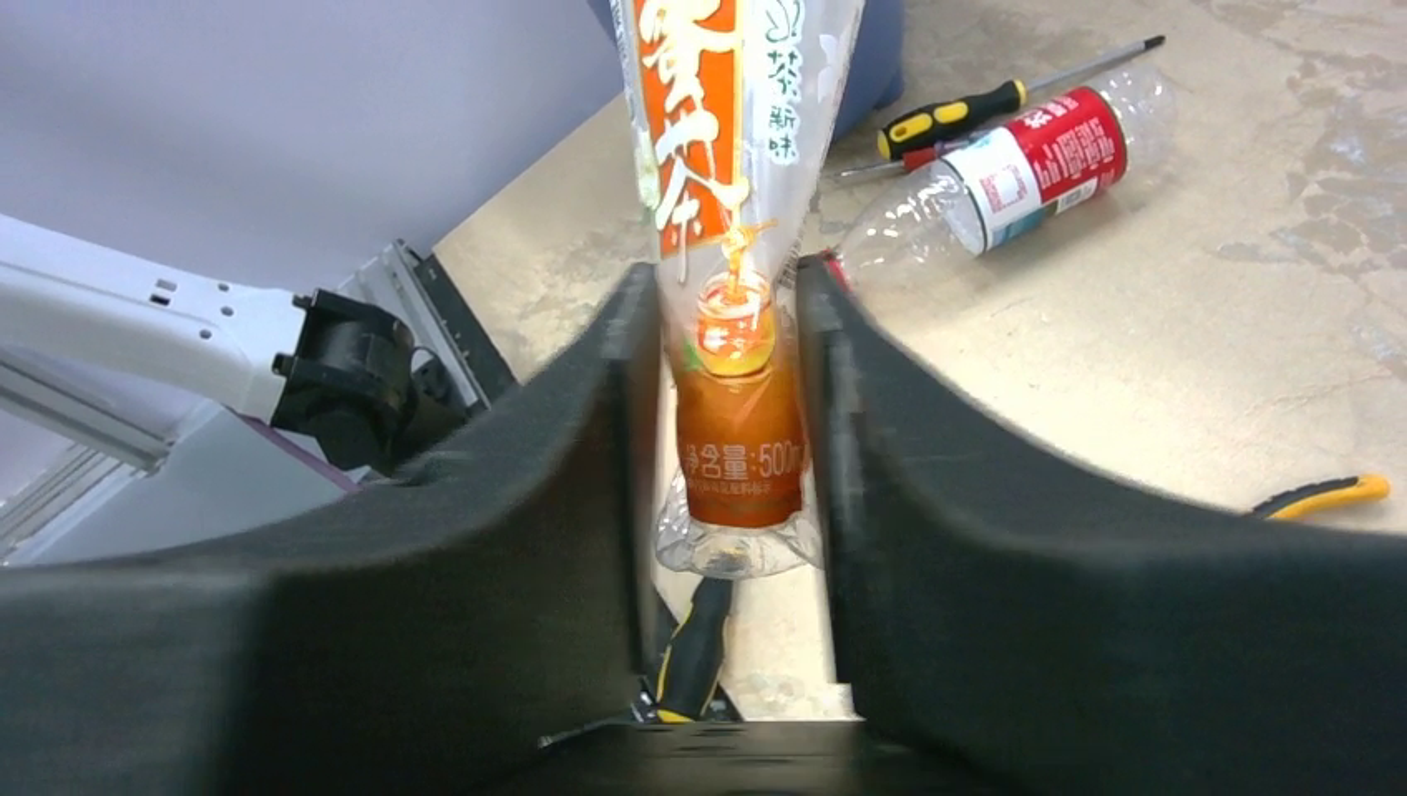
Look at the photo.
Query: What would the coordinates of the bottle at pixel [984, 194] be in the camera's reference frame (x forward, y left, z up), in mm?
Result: [387, -145, 114]
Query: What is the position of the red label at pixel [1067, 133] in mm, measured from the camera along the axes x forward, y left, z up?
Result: [376, -185, 144]
